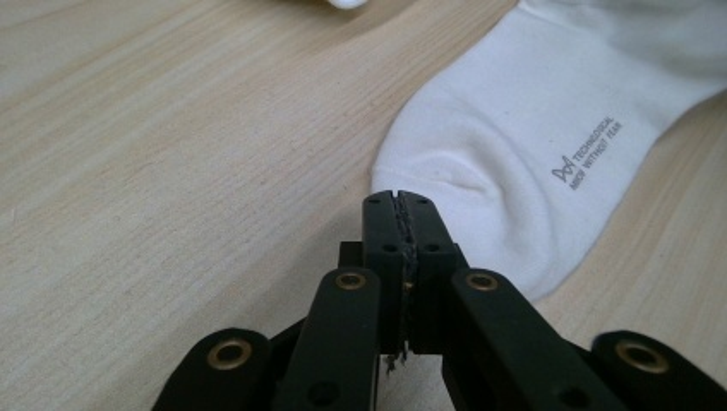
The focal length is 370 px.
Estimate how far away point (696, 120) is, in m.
0.161
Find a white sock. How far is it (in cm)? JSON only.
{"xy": [523, 134], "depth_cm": 14.1}
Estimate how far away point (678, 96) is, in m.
0.158
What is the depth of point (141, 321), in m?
0.095
